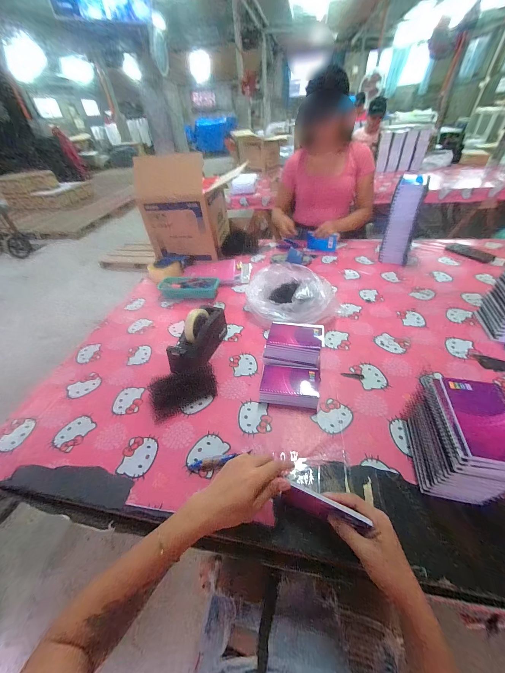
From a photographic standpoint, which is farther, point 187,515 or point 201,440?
point 201,440

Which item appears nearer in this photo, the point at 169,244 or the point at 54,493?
the point at 54,493

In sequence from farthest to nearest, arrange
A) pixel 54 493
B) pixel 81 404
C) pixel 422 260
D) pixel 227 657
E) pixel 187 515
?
pixel 422 260, pixel 81 404, pixel 54 493, pixel 227 657, pixel 187 515

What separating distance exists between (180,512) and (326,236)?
1.127 meters

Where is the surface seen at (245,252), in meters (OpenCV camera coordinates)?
(-0.033, -0.418, 1.222)

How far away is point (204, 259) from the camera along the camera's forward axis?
3.640ft

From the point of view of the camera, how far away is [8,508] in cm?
130.8

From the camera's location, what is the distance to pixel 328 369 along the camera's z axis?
63.6 centimetres

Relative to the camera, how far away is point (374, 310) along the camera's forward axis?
809mm

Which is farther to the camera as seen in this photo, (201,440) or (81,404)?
(81,404)

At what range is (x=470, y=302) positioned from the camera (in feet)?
2.612

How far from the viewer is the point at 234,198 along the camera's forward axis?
208.6cm

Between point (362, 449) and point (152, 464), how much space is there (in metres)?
0.421

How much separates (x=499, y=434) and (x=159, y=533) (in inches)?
19.46

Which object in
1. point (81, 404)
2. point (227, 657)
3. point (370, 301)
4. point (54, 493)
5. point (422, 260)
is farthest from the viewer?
point (422, 260)

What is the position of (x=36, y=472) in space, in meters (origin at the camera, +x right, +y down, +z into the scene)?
(-0.443, 0.279, 0.503)

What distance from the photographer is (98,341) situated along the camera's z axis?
807mm

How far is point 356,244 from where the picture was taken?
117.7 centimetres

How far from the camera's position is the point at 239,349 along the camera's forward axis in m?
0.716

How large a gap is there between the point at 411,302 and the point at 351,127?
819mm

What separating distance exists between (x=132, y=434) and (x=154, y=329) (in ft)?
1.232

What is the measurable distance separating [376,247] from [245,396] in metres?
0.958

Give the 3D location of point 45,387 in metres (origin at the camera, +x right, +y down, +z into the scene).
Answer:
(-0.565, 0.139, 0.670)
